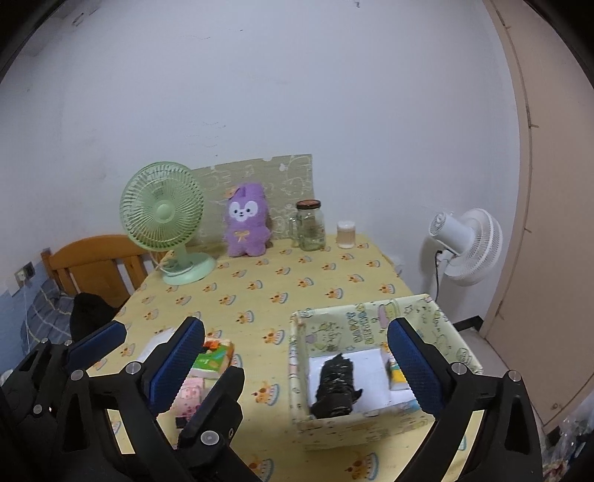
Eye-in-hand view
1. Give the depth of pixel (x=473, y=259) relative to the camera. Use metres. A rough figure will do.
~0.57 m.
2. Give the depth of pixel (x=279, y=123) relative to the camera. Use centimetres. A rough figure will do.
~62 cm.
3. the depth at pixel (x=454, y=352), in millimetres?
~197 mm.
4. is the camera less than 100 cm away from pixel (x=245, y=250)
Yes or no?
Yes.
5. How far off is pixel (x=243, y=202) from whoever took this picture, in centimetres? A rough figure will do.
~65 cm.
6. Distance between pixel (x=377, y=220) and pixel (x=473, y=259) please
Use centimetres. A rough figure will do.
~37 cm.
